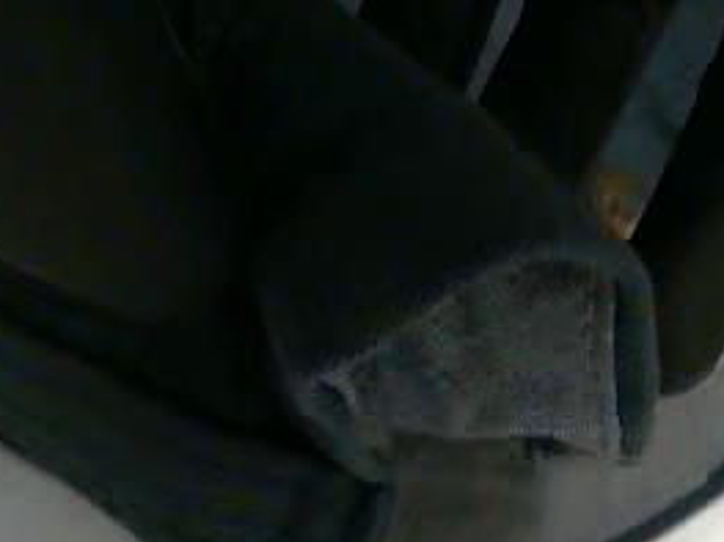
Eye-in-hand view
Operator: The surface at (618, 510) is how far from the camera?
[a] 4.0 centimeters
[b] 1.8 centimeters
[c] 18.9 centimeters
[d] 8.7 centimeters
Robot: c
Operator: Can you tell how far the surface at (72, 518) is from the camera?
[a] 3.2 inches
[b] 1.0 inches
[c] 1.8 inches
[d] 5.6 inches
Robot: d
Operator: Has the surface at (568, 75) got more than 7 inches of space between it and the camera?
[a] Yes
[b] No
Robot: b
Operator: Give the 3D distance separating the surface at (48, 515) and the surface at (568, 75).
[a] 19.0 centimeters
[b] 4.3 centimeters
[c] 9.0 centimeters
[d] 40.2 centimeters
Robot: c
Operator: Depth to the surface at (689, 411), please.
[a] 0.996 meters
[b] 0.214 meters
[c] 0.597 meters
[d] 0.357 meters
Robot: b
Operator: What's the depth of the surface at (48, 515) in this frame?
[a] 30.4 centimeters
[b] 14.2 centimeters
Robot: b
